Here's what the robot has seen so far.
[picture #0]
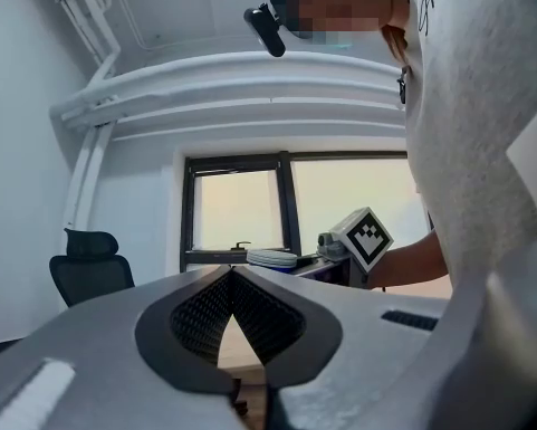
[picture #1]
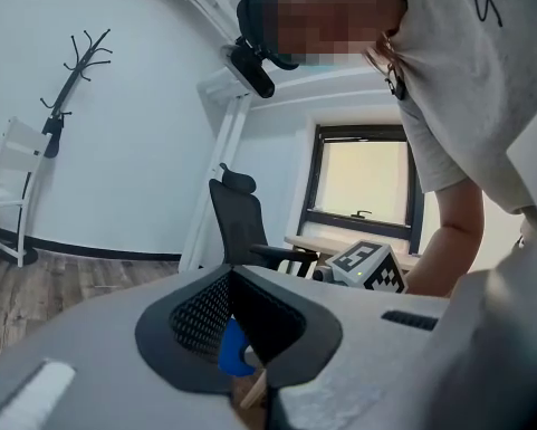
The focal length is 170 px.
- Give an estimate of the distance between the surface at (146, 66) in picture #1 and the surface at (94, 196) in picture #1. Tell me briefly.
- ~1.223 metres
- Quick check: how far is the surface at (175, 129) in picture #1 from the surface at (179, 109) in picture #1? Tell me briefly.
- Just about 0.210 metres.
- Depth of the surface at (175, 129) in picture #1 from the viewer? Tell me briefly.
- About 1.301 metres.
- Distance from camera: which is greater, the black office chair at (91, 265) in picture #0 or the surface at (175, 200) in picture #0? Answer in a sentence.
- The surface at (175, 200) in picture #0 is farther.
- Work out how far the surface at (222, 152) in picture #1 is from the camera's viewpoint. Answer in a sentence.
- I'd say 1.436 metres.
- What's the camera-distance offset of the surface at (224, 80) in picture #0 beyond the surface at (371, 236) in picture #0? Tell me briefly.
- 0.618 metres behind.
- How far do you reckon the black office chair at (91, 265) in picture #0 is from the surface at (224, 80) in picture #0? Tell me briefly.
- Best guess: 1.311 metres.
